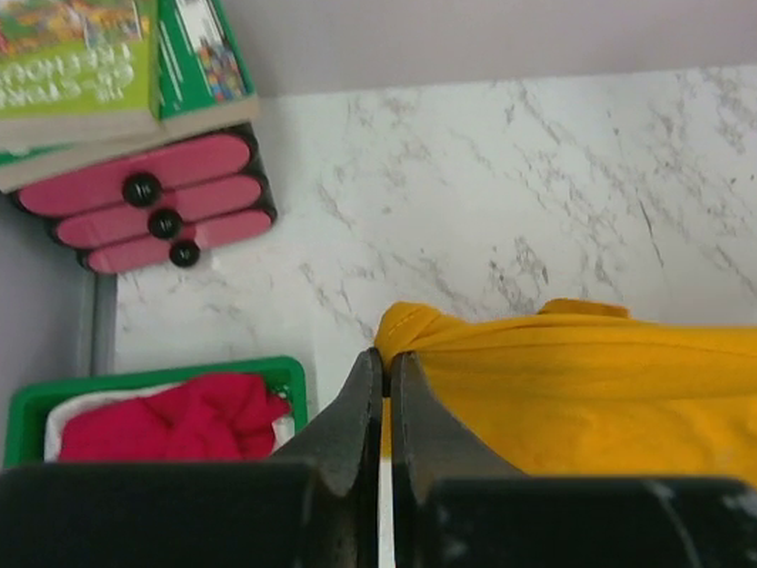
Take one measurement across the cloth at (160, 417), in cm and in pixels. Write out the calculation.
Actual size ≈ 16.9 cm
Endpoints: (74, 417), (279, 417)
Apparent size = 279 - 74 = 205 px
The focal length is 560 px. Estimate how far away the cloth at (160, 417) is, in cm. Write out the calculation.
Depth = focal length * actual size / apparent size = 560 * 16.9 / 205 = 46.2 cm
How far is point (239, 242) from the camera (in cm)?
60.0
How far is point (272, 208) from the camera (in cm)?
57.0
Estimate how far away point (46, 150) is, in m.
0.392
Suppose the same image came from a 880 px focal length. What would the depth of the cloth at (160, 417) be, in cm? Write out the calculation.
Depth = focal length * actual size / apparent size = 880 * 16.9 / 205 = 72.5 cm
